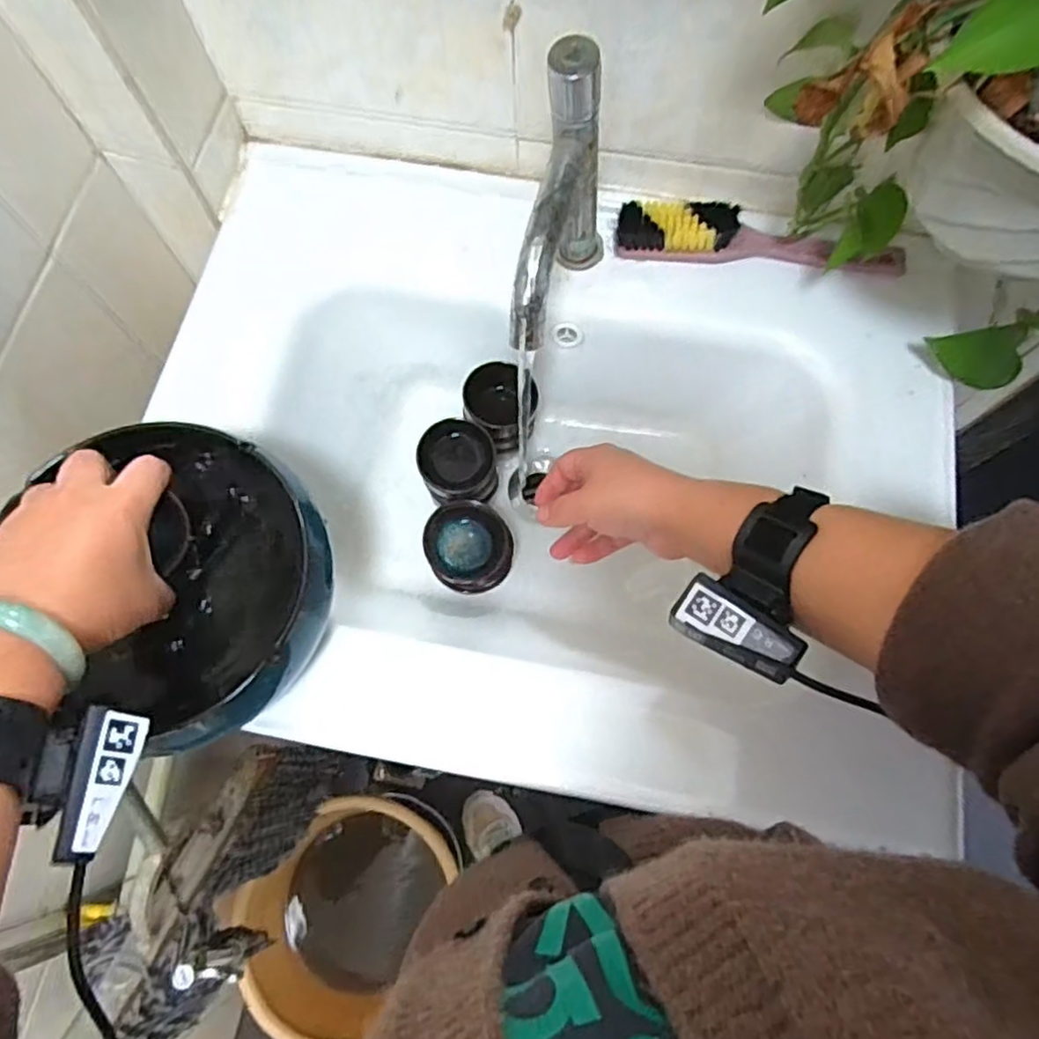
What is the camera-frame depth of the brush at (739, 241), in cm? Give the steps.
Edges: (614, 232), (901, 248)
True size across the line of sight ≈ 22.6 cm
Apparent size = √((901 - 614)² + (248 - 232)²) = 287 px
Focal length ≈ 680 px
Distance = focal length × true size / apparent size = 680 × 22.6 / 287 = 53.5 cm
